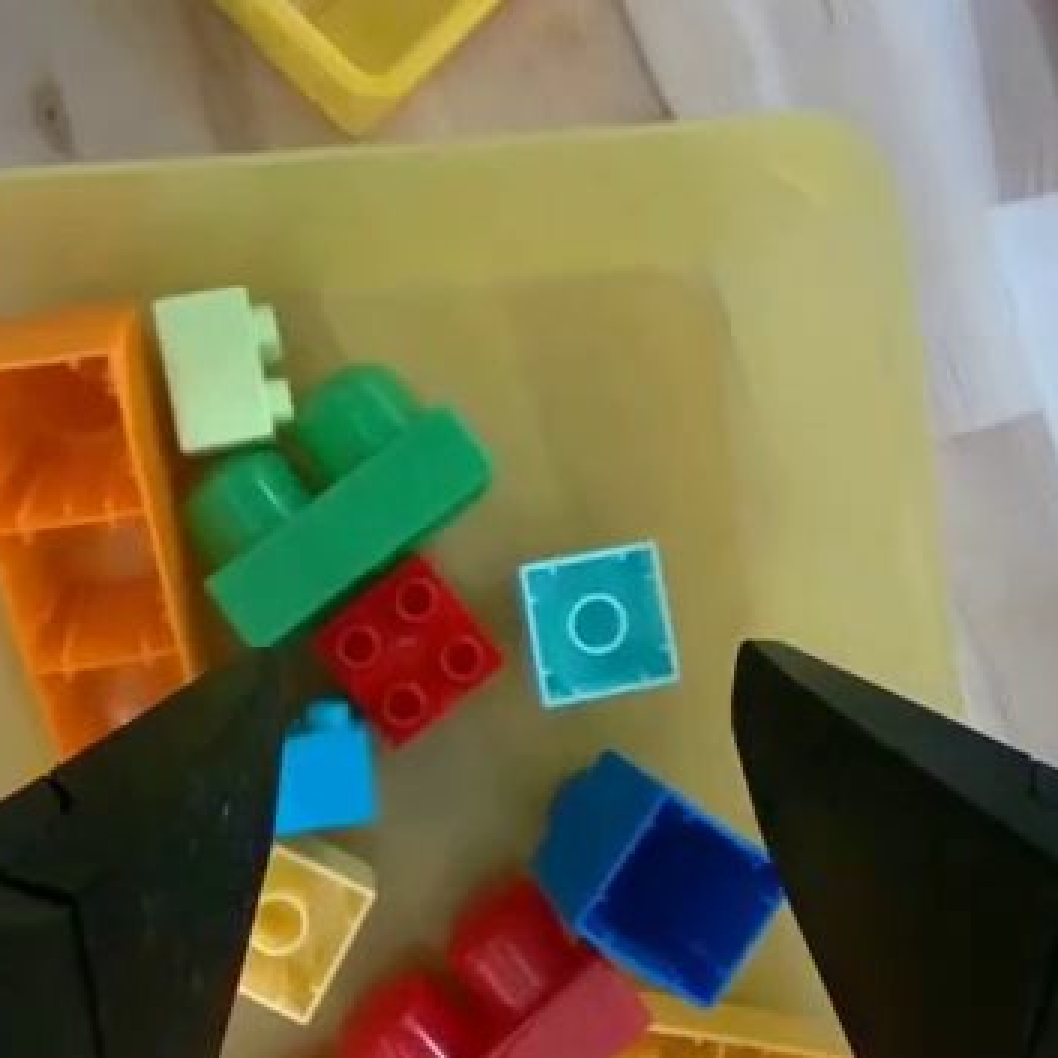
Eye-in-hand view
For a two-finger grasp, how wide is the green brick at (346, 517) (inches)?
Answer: I'd say 0.8 in.
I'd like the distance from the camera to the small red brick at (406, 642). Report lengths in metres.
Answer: 0.213 m from the camera.
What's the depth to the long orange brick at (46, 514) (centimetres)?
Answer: Looks like 18.3 cm.
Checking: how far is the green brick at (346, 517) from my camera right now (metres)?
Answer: I'd say 0.202 m.
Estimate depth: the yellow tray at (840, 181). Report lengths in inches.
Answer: The camera is 7.6 in from the yellow tray at (840, 181).
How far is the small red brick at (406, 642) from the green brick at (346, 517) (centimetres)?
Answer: Close to 3.1 cm.
